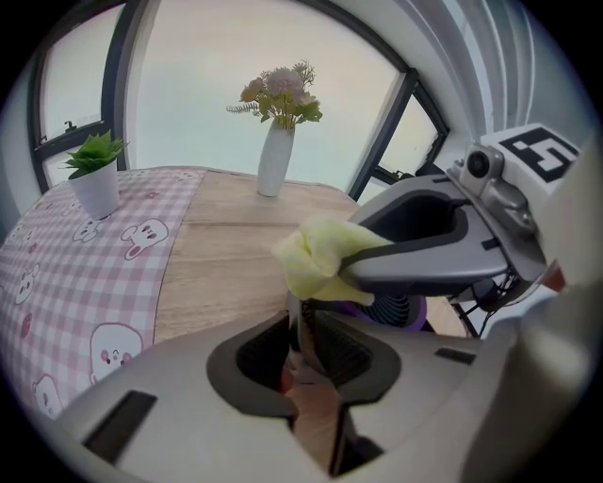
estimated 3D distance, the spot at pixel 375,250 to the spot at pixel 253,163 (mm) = 924
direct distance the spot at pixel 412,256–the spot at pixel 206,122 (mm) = 970
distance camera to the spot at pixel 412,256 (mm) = 64
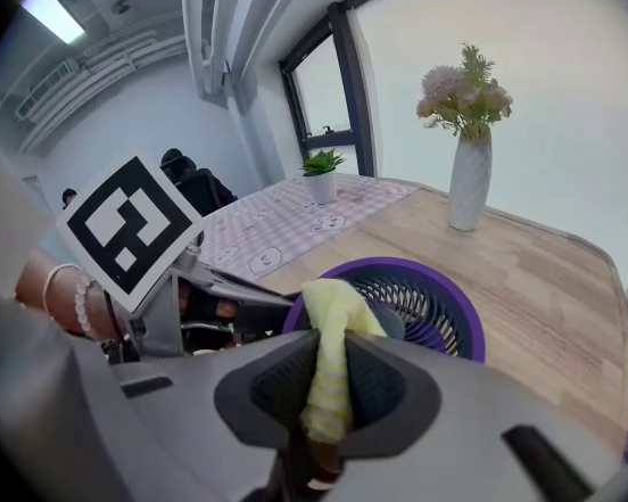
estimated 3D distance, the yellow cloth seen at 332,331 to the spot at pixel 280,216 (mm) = 493
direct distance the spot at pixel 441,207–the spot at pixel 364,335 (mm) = 421
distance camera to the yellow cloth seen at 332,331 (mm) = 102
